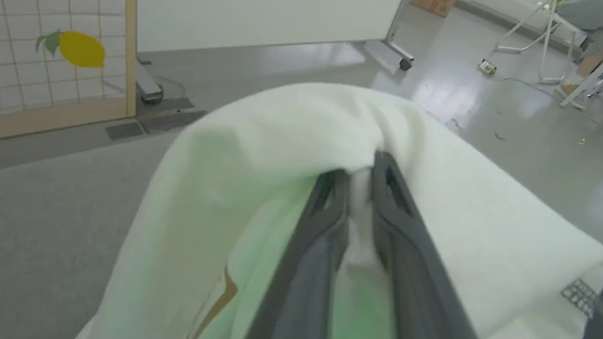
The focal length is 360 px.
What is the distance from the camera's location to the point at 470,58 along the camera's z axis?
7.308ft

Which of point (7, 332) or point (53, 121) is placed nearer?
point (7, 332)

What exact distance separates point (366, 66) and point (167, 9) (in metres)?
0.924

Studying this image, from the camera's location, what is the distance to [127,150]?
1.340 ft

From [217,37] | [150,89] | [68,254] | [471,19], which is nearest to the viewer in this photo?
[68,254]

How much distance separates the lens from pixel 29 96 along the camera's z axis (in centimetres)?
76.4

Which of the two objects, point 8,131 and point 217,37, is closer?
point 8,131

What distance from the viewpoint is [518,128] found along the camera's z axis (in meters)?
1.703

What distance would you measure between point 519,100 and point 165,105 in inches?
76.76

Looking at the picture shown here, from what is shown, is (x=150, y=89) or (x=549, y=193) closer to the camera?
(x=150, y=89)

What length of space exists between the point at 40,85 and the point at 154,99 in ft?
0.805

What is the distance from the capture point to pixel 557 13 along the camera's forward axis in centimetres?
230.6

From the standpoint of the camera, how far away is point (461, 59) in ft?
7.076

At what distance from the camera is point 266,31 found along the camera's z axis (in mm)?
1189

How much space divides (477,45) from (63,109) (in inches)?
102.01

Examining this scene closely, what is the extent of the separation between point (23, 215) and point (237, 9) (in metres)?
0.915

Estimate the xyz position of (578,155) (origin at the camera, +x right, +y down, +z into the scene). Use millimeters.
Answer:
(1449, -69, 1683)

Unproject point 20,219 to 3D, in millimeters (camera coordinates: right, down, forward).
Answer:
(-232, 41, 319)

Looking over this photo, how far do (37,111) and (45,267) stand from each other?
25.64 inches

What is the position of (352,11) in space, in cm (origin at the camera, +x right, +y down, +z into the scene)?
(20.3, -63.6, 135.9)

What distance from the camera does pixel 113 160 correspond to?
0.394 m

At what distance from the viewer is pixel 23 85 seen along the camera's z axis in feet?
2.428

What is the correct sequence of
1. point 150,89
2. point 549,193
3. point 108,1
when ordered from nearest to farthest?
point 108,1 → point 150,89 → point 549,193
